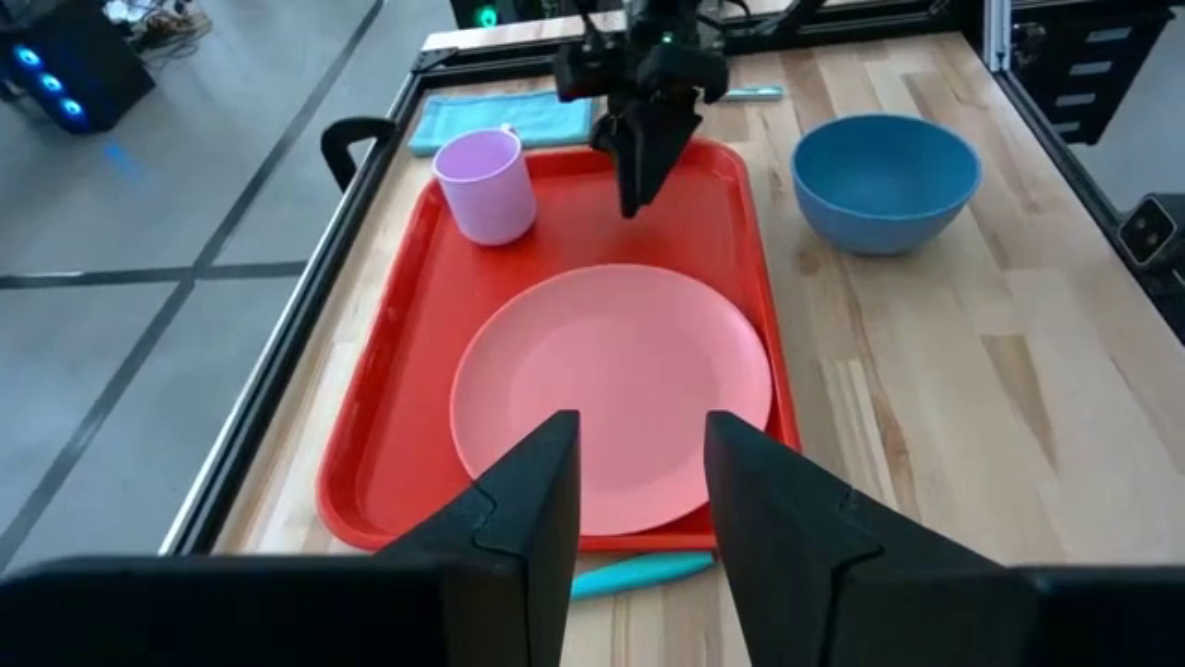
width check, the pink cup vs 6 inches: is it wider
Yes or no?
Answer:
no
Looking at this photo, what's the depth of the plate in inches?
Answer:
about 20.0 inches
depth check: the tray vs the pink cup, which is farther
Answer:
the pink cup
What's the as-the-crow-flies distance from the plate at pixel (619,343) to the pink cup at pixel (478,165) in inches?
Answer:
about 10.0 inches
